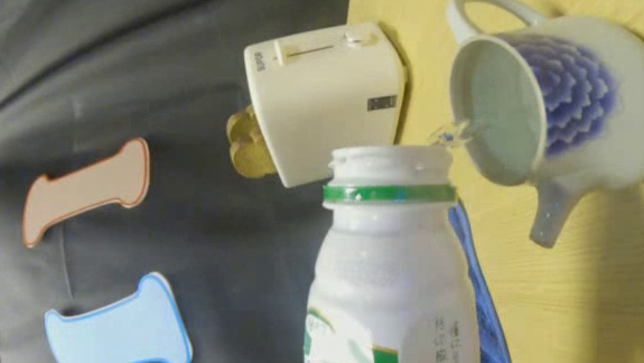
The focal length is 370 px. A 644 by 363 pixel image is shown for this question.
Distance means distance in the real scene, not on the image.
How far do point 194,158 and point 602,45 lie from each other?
0.543 metres

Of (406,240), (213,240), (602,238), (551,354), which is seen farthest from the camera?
(213,240)

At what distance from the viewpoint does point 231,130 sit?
488mm

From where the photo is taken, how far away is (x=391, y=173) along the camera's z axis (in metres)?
0.092

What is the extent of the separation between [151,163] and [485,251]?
0.509 metres

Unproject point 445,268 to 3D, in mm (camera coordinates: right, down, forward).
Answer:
(33, 26, 88)

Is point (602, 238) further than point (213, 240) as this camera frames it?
No

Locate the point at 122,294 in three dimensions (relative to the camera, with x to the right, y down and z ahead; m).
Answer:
(-0.329, 0.180, 0.487)

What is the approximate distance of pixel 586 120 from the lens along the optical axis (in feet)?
0.347

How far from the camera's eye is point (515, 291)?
262 millimetres

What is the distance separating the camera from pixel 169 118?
53.8cm

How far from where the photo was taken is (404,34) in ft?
1.327

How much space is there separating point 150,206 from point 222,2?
37.9 cm

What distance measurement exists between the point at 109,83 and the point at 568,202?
0.631 metres

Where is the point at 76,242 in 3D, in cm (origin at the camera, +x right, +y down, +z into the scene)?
(-43.8, 8.9, 51.8)

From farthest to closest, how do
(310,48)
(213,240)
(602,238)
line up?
1. (213,240)
2. (310,48)
3. (602,238)

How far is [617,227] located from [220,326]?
499 millimetres

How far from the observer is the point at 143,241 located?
520 mm

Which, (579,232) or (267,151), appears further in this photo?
(267,151)

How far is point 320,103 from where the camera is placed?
0.404m

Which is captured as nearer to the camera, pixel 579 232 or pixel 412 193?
pixel 412 193

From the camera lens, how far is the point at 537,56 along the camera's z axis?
109mm

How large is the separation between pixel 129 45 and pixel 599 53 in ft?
1.955
